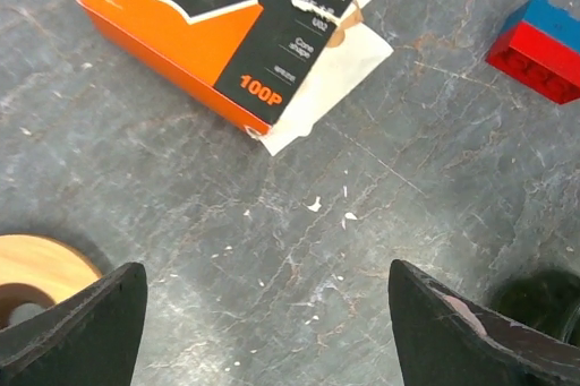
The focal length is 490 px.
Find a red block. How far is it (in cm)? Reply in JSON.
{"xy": [548, 68], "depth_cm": 31.2}
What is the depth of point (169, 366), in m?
0.325
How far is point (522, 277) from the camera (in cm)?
34.0
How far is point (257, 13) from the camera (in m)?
0.277
